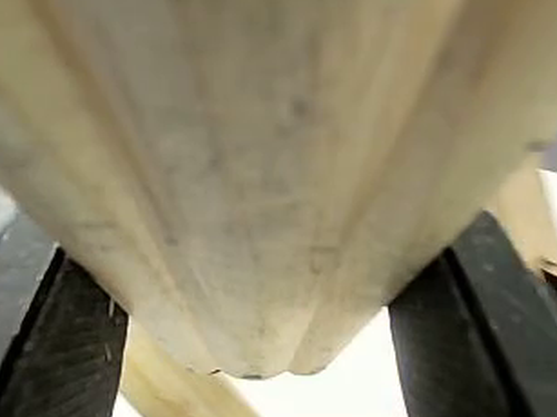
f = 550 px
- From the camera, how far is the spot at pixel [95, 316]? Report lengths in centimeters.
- approx. 7.4 cm
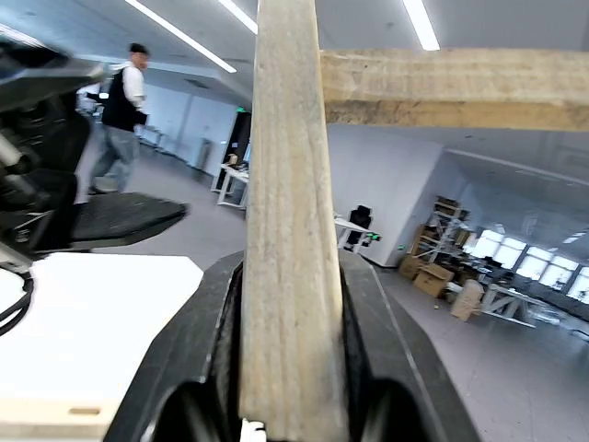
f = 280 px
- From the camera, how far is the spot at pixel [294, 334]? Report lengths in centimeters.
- approx. 6.4 cm
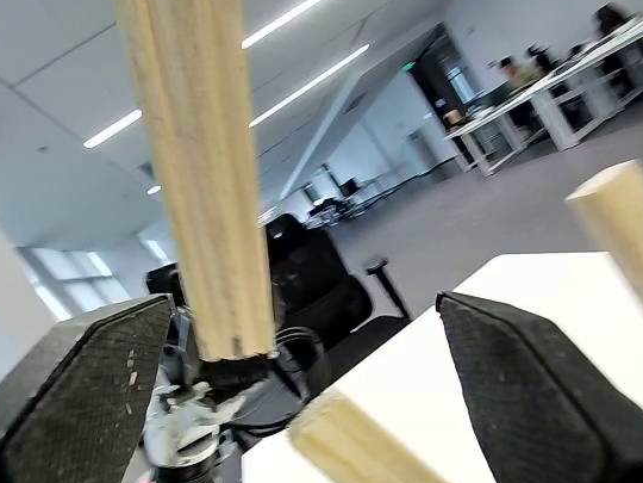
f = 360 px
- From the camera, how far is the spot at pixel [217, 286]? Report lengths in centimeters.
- approx. 12.8 cm
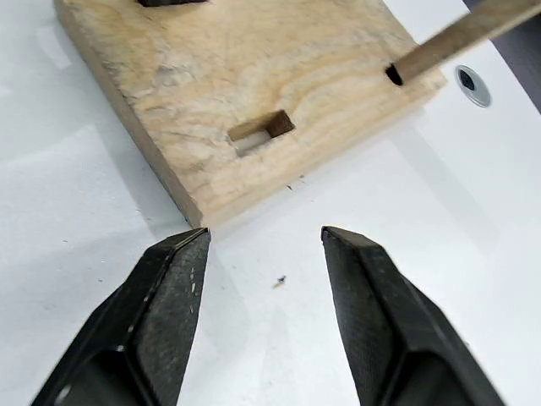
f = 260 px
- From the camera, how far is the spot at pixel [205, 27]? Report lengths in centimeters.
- approx. 13.5 cm
